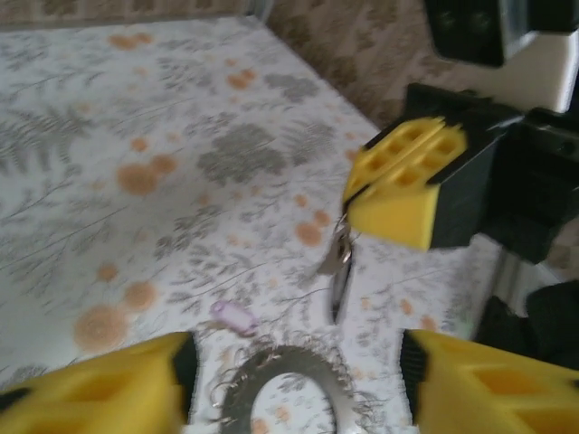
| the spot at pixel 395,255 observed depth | 52 centimetres |
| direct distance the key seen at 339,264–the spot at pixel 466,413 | 11 centimetres |
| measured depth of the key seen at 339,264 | 17 centimetres |
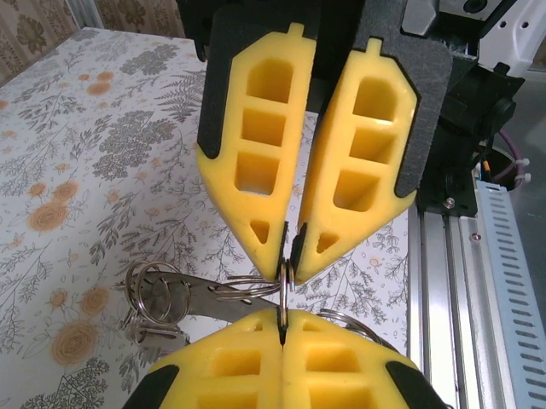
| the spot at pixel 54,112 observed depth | 54 centimetres |
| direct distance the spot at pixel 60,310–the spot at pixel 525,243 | 52 centimetres |
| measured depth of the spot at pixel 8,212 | 41 centimetres |
